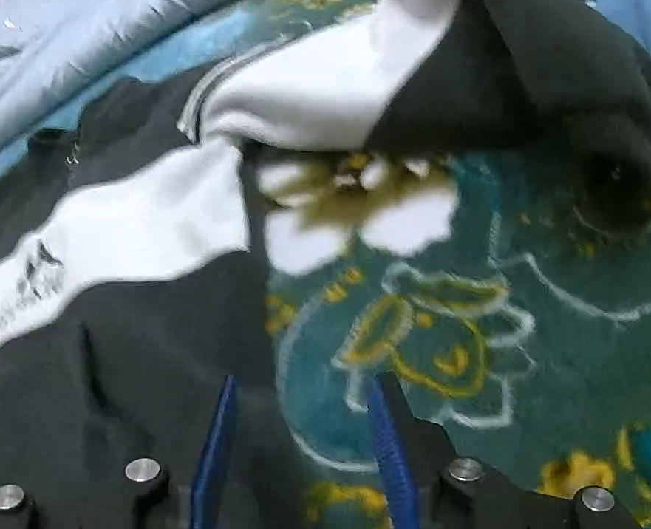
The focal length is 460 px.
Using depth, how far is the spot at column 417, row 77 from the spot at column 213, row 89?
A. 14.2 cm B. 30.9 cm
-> A.
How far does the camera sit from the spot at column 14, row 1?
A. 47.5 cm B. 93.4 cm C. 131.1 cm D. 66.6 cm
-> B.
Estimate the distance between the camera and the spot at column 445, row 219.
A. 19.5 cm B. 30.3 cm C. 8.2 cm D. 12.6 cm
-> A.
